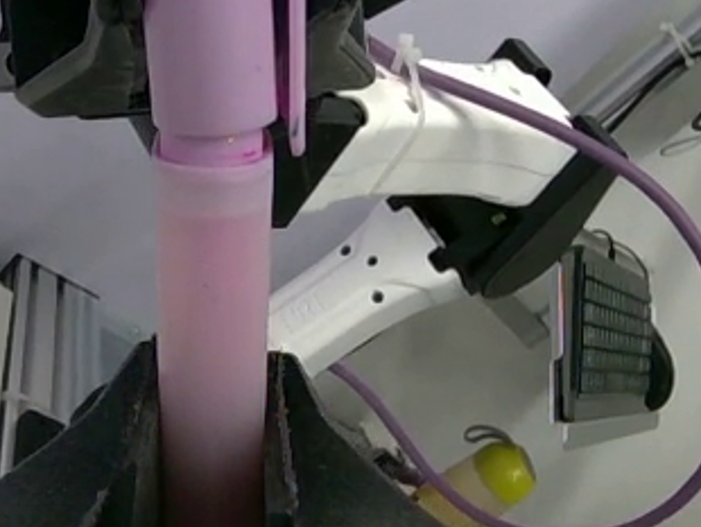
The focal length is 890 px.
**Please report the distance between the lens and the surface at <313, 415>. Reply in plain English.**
Close to 0.111 meters.

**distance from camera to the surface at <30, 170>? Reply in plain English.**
Depth: 0.747 meters.

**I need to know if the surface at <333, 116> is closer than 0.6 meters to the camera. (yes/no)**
yes

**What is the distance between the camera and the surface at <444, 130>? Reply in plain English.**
Estimated at 0.399 meters.

